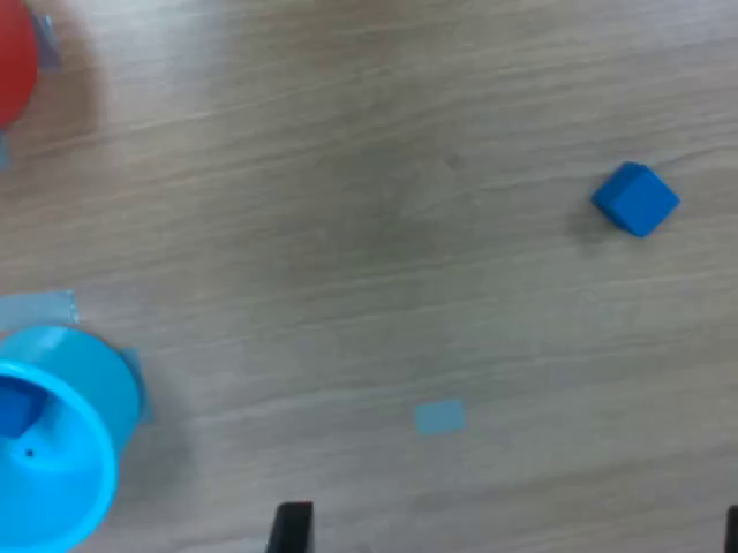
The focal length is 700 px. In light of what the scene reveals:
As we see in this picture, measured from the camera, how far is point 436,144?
0.352m

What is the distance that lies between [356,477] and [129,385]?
0.135m

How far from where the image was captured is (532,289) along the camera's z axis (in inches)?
14.77

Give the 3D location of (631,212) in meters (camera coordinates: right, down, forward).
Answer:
(0.126, -0.032, 0.340)

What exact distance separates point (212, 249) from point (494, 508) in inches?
8.59

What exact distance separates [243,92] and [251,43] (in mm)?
23

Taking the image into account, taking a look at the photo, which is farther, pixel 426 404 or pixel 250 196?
pixel 426 404

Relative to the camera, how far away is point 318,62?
13.32 inches

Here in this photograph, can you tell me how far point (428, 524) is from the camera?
0.410 metres

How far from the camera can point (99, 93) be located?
0.337 m

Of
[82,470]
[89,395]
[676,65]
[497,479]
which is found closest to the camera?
[89,395]

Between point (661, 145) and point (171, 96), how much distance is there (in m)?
0.243

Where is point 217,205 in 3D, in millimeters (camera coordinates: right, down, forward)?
(-76, -37, 354)

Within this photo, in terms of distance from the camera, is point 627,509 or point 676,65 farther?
point 627,509

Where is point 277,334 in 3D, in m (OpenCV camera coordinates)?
(-0.048, 0.030, 0.374)

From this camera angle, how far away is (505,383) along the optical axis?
1.277 feet

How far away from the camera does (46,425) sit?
37.6 cm

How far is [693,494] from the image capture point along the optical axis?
41.4 cm

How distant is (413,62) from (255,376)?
18.2 cm

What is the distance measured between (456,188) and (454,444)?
145 mm

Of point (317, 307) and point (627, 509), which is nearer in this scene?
point (317, 307)

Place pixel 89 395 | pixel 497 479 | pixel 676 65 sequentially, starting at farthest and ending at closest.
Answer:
pixel 497 479 → pixel 676 65 → pixel 89 395

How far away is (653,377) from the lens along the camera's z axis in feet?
1.289
